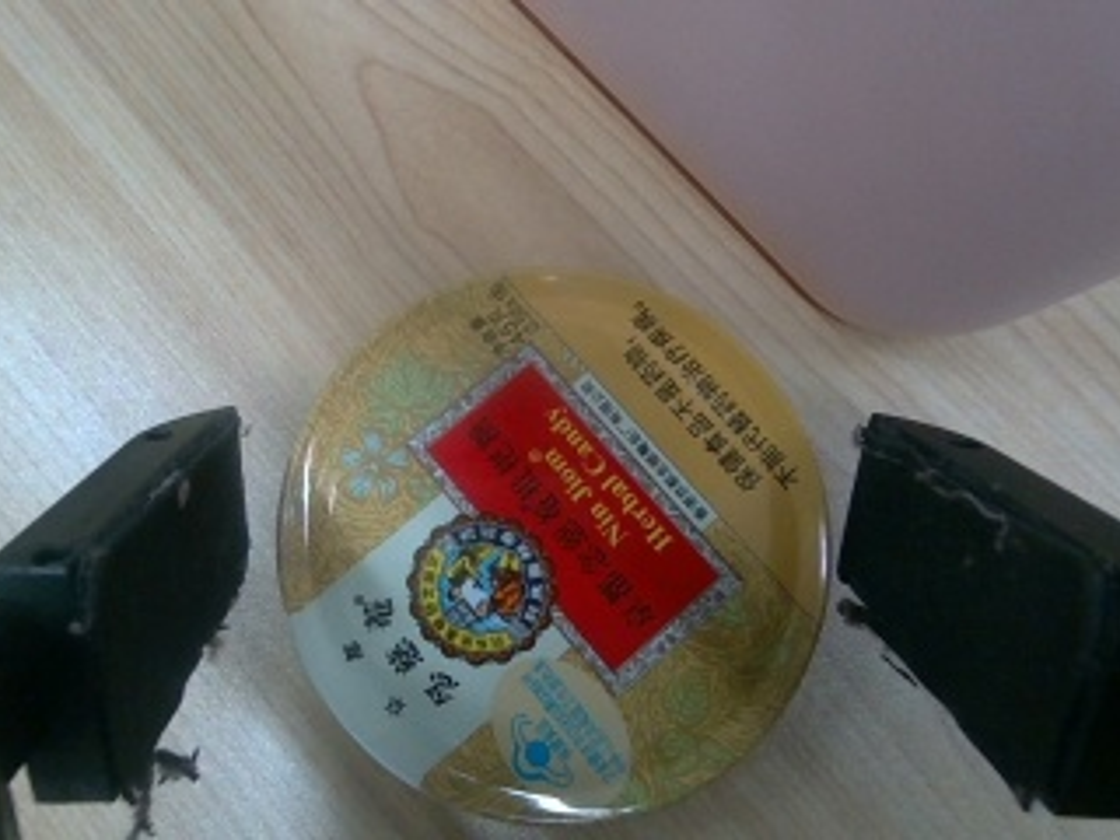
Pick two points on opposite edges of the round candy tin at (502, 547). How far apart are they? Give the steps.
Actual size ≈ 6.9 cm
Edge pixels: (281, 547), (824, 547)
Apparent size = 824 - 281 = 543 px
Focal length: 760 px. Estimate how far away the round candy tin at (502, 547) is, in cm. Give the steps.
Depth = focal length · actual size / apparent size = 760 · 6.9 / 543 = 9.7 cm
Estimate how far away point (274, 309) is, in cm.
12.7
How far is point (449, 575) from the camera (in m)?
0.096
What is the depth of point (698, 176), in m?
0.125
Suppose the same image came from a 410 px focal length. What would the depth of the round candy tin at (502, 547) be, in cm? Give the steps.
Depth = focal length · actual size / apparent size = 410 · 6.9 / 543 = 5.2 cm
